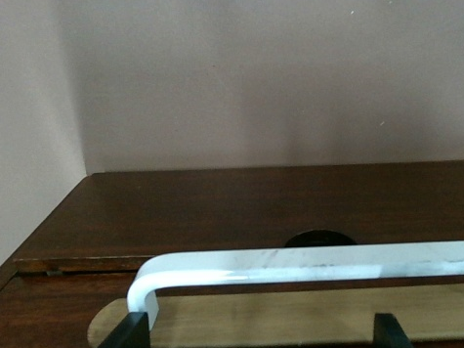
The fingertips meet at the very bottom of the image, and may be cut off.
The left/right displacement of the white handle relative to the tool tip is 78mm right.
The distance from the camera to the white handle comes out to 144mm.
